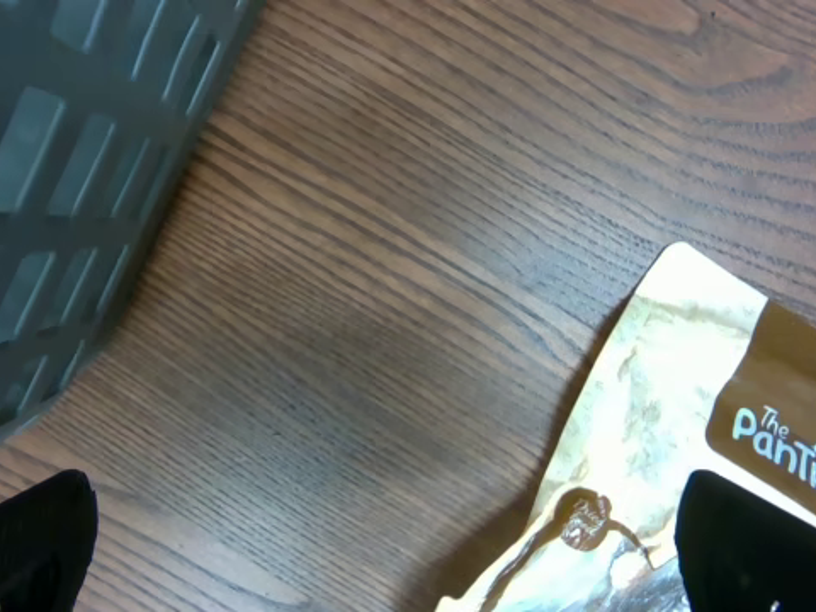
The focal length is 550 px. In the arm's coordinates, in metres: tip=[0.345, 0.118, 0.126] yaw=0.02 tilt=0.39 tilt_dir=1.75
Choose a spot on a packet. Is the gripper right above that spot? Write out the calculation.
Packet: pixel (728, 393)
Where the gripper would land: (396, 368)
Offset right in the image: about 0.122 m
Offset up in the image: about -0.003 m
Image right, in the arm's axes = (cos(yaw), sin(yaw)) = (cos(0.02), sin(0.02)) = (1.000, 0.020)
Image up, in the arm's axes = (-sin(yaw), cos(yaw)) = (-0.020, 1.000)
Move = offset right * image right + offset up * image up = 0.122 * (1.000, 0.020) + (-0.003) * (-0.020, 1.000) = (0.122, -0.001) m
Target = tip + move = (0.345, 0.118) + (0.122, -0.001) = (0.467, 0.117) m
Length of the move = sqrt(0.122^2 + (-0.001)^2) = 0.122 m
Lined up (within 0.02 m)? 0.122 >= 0.02, so no
